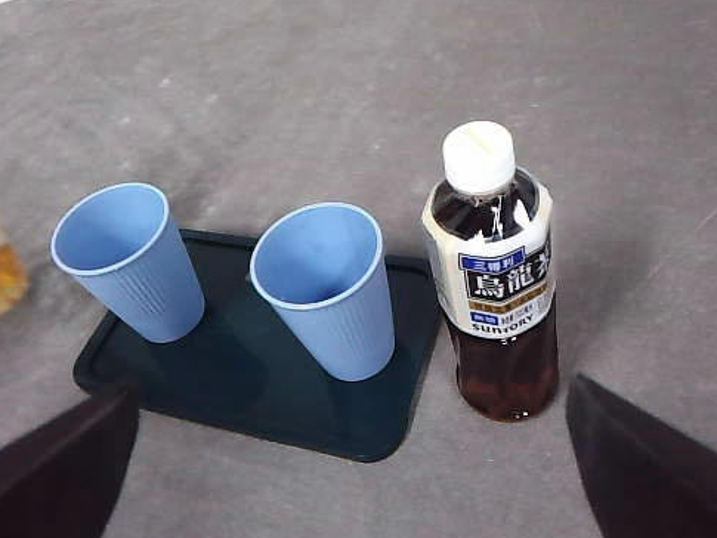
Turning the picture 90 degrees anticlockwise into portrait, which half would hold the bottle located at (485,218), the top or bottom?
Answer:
top
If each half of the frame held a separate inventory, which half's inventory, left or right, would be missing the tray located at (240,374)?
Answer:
right
